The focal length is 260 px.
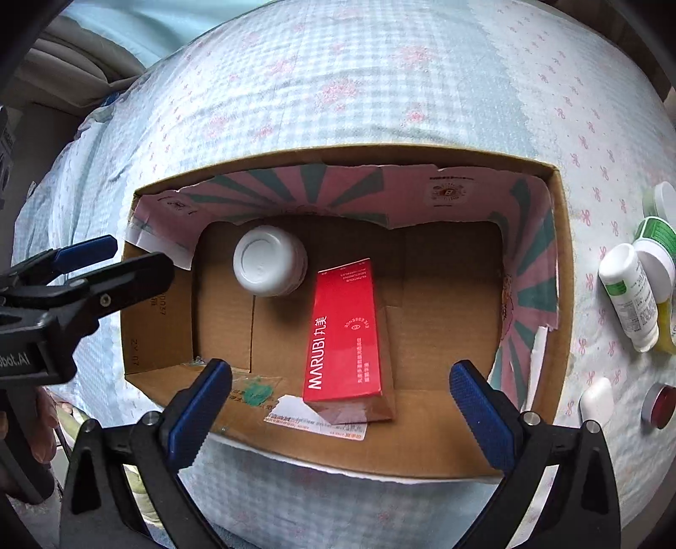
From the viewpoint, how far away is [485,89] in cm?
17.4

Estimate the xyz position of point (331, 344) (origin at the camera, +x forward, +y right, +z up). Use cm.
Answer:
(14.0, -0.4, -3.0)

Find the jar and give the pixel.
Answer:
[268, 259]

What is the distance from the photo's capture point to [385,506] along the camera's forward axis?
19.1 centimetres

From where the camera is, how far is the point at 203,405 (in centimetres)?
8.4

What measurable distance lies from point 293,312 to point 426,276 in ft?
0.380

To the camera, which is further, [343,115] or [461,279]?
[343,115]

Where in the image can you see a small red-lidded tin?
(658, 406)

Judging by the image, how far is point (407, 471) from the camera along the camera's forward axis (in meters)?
0.105

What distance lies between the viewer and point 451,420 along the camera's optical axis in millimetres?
141

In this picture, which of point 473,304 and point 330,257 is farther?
point 330,257

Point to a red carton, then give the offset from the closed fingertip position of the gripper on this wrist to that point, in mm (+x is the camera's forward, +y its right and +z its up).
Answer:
(346,333), offset (13, 3, 12)

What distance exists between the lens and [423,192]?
0.140 metres

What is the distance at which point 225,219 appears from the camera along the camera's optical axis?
226 millimetres

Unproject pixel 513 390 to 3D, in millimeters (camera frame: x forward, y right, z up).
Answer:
(125, 109, -62)

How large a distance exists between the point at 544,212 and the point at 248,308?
245 millimetres

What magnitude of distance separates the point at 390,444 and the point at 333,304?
0.304ft

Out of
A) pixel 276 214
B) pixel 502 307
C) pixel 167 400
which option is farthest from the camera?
pixel 276 214

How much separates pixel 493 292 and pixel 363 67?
27.1cm

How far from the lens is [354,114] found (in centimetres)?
21.3

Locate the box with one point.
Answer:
(562, 270)
